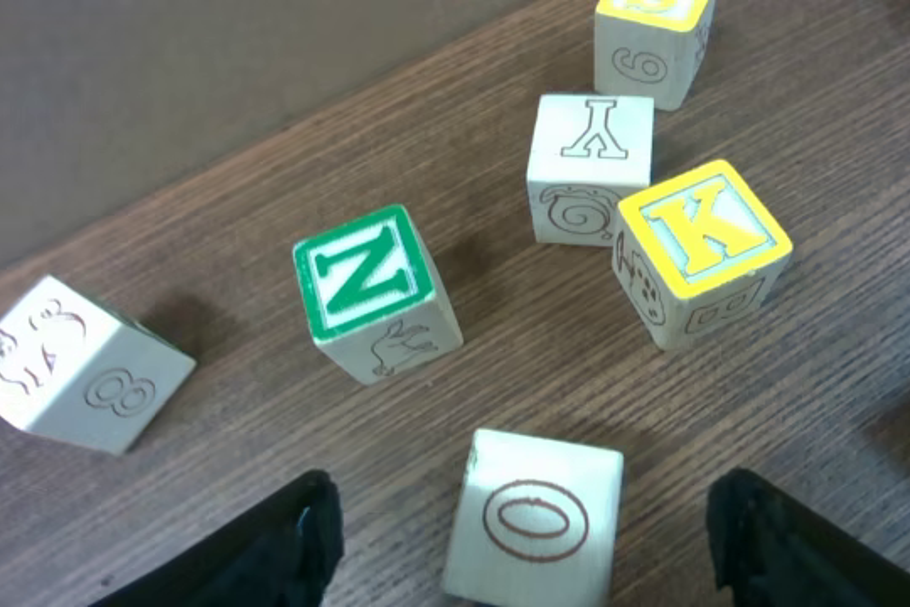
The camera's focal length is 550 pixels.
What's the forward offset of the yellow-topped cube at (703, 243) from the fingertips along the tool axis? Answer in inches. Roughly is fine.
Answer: 2 in
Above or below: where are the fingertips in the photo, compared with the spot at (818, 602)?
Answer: above
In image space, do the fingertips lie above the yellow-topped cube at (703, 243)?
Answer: no
